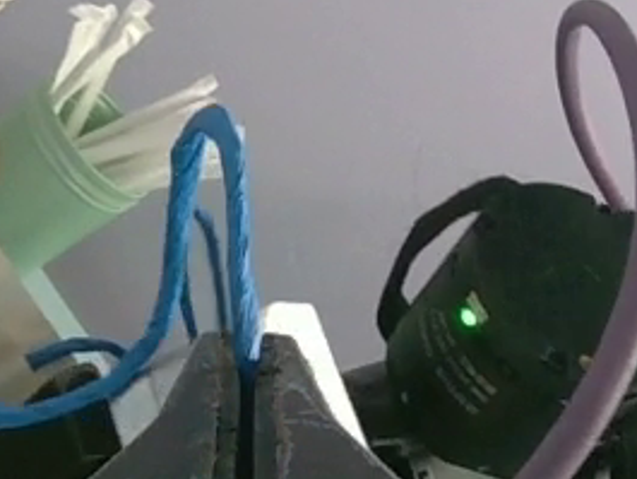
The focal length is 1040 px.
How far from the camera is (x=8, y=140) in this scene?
26.37 inches

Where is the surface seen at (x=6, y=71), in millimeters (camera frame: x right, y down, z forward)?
(-276, -148, 892)

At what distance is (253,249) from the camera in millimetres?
893

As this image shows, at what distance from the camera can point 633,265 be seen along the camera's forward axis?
0.23m

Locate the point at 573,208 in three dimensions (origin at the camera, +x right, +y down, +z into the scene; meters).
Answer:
(0.061, -0.008, 0.252)

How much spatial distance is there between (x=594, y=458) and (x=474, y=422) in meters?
0.07

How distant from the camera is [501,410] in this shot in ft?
0.79

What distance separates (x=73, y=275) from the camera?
3.020ft

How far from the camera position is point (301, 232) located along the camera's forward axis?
88.4 centimetres

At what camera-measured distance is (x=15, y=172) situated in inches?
26.23

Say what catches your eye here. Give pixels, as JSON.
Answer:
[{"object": "blue handle", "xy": [207, 213]}]

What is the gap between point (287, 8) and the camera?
0.84 m
